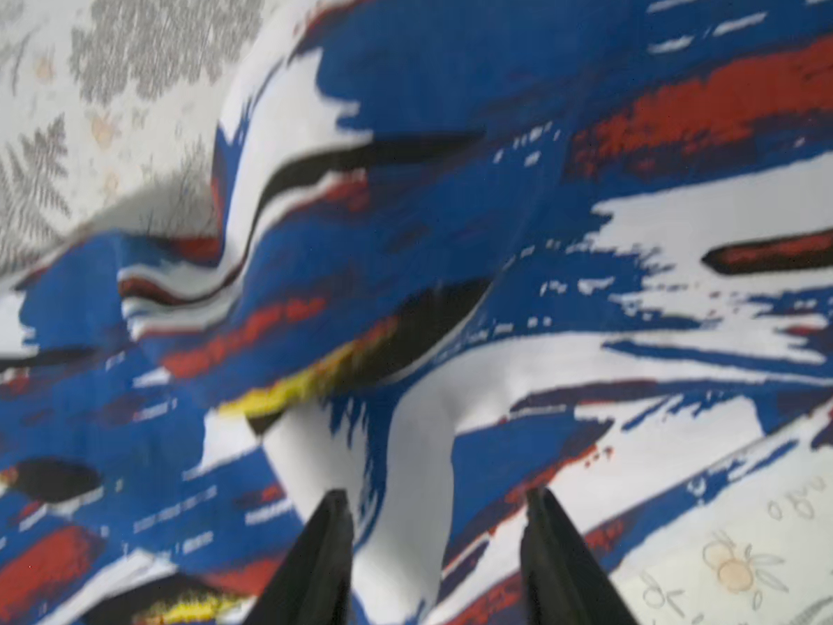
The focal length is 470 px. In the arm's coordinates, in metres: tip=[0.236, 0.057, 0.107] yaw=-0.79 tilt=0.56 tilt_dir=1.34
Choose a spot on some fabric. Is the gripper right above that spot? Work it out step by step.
Fabric: at (663, 190)
Spot straight below the gripper: (516, 384)
Gap right in the picture: about 0.052 m
Gap up in the picture: about 0.070 m
Picture right, in the arm's axes = (cos(yaw), sin(yaw)) = (cos(-0.79), sin(-0.79)) = (0.704, -0.710)
Picture up, in the arm's axes = (-sin(yaw), cos(yaw)) = (0.710, 0.704)
Move = gap right * picture right + gap up * picture up = 0.052 * (0.704, -0.710) + 0.070 * (0.710, 0.704) = (0.086, 0.012) m
Target = tip + move = (0.236, 0.057) + (0.086, 0.012) = (0.322, 0.069) m
Distance to move = sqrt(0.086^2 + 0.012^2) = 0.087 m
Lined up (within 0.02 m)? 0.087 >= 0.02, so no
